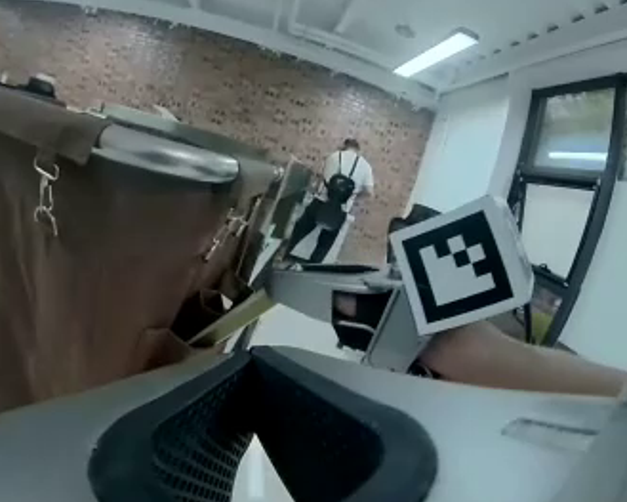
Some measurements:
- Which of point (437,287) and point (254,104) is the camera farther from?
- Point (254,104).
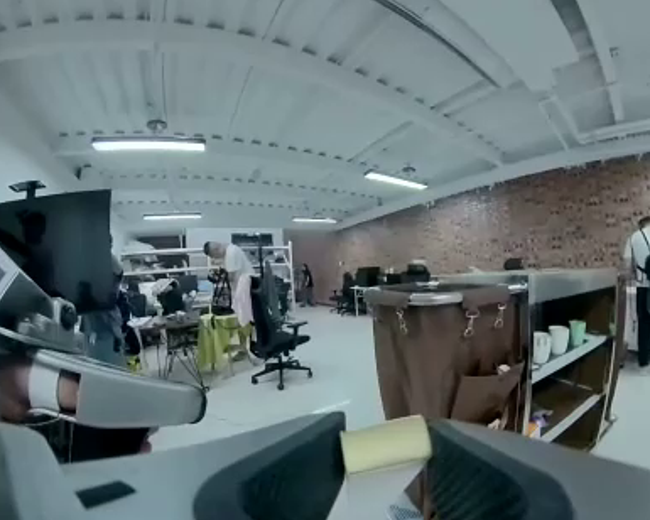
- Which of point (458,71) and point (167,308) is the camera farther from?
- Point (167,308).
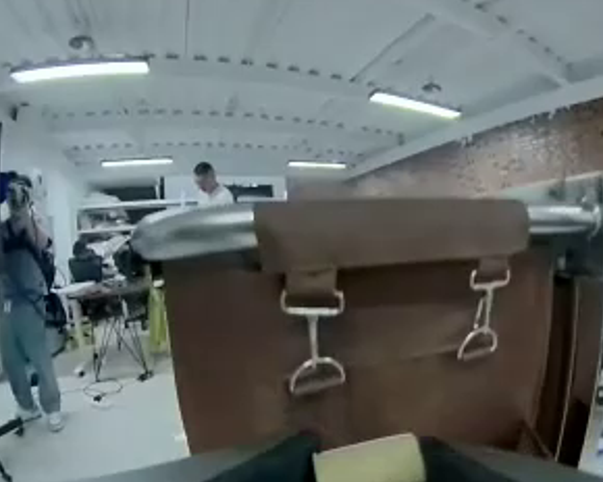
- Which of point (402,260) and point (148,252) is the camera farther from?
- Point (148,252).
